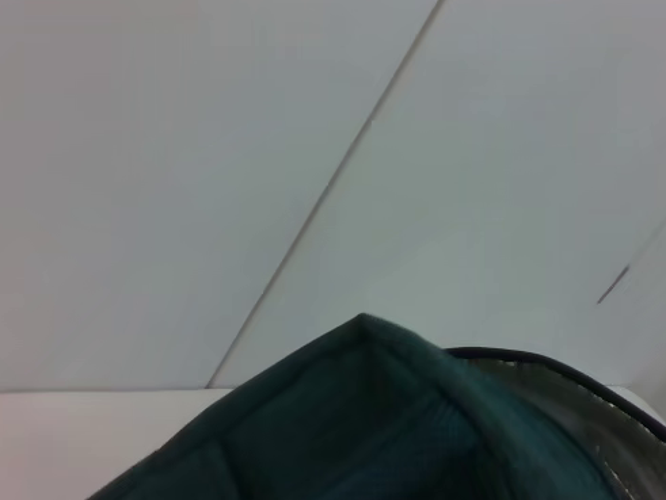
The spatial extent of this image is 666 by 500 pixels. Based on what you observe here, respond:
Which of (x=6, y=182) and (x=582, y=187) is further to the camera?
(x=582, y=187)

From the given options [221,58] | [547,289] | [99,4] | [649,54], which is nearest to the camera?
[99,4]

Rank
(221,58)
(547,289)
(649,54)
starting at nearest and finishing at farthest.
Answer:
1. (221,58)
2. (649,54)
3. (547,289)

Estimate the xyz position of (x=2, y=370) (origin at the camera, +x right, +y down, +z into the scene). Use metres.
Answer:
(-0.162, 0.059, 0.413)

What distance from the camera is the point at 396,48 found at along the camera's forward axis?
0.411 metres

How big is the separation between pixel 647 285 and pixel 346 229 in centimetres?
40.2

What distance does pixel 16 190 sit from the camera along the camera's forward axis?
1.159 ft

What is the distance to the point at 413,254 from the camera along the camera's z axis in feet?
1.736

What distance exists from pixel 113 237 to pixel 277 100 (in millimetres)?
101

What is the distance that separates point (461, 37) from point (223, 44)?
13.5cm

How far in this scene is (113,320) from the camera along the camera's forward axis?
429 mm

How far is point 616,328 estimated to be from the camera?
0.788m

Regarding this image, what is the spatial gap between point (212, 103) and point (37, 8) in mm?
86

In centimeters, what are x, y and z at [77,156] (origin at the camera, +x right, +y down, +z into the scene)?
(-10.8, -3.9, 35.7)

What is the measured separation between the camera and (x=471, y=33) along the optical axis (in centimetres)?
43.0

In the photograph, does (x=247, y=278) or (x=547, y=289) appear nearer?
(x=247, y=278)

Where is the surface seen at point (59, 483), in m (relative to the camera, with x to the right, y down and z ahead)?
(-0.129, 0.111, 0.396)

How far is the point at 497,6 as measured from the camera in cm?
42.8

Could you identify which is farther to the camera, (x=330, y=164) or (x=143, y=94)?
(x=330, y=164)

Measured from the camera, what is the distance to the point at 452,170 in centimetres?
49.4

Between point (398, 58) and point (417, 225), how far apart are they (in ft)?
0.415

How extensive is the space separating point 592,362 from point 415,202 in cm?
40.2

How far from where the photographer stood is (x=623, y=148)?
58.2cm
